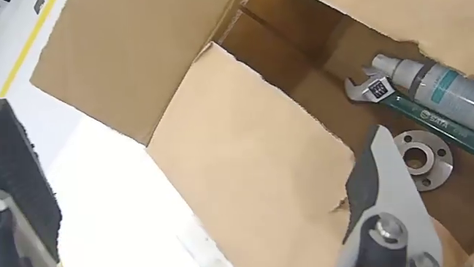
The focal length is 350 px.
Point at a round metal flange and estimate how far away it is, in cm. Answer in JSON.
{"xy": [423, 158], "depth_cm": 31.4}
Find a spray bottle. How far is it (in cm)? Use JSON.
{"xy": [459, 99], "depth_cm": 28.5}
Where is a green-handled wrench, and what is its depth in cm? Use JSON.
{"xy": [469, 143], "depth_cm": 28.7}
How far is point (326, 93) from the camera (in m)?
0.379
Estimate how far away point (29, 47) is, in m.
2.318
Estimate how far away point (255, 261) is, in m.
0.240
